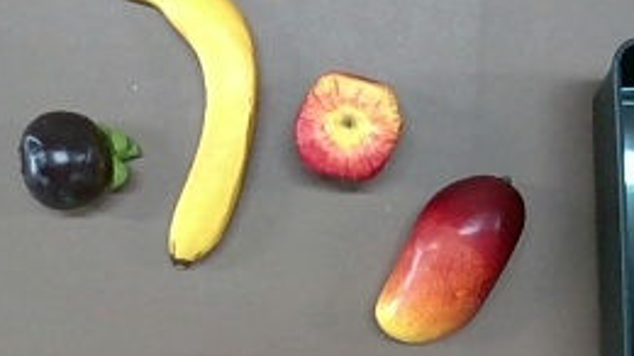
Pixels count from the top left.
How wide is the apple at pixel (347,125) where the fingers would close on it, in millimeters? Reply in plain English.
From the image, the width of the apple at pixel (347,125) is estimated at 63 mm.
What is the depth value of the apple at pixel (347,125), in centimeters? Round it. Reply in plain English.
Measured from the camera, the apple at pixel (347,125) is 57 cm away.
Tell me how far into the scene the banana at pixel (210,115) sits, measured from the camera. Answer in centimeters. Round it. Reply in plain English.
The banana at pixel (210,115) appears at a camera distance of 59 cm.
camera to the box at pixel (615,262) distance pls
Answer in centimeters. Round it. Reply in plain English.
Seen from the camera, the box at pixel (615,262) lies at a depth of 56 cm.
